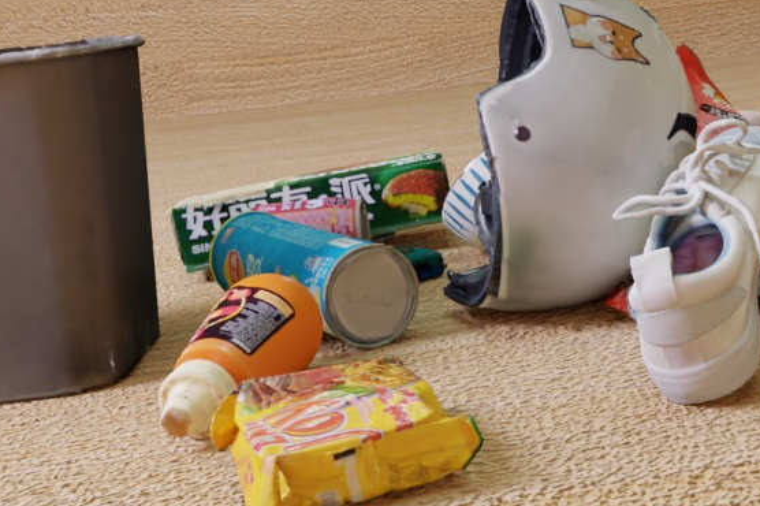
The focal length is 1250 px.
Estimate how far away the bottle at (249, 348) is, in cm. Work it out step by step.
Edges: (160, 413), (316, 300)
Physical span across the view: about 11.1 cm
Span in pixels = sqrt((316 - 160)^2 + (413 - 300)^2) = 193 px
Distance = focal length * physical span / span in pixels = 1250 * 11.1 / 193 = 71.9 cm
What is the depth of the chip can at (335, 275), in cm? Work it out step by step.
Edges: (219, 230), (414, 313)
Physical span across the view: about 15.1 cm
Span in pixels = sqrt((414 - 219)^2 + (313 - 230)^2) = 212 px
Distance = focal length * physical span / span in pixels = 1250 * 15.1 / 212 = 89.0 cm
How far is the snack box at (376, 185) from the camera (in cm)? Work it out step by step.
Edges: (177, 236), (449, 184)
Physical span across the view: about 25.0 cm
Span in pixels = sqrt((449 - 177)^2 + (236 - 184)^2) = 277 px
Distance = focal length * physical span / span in pixels = 1250 * 25.0 / 277 = 112.8 cm
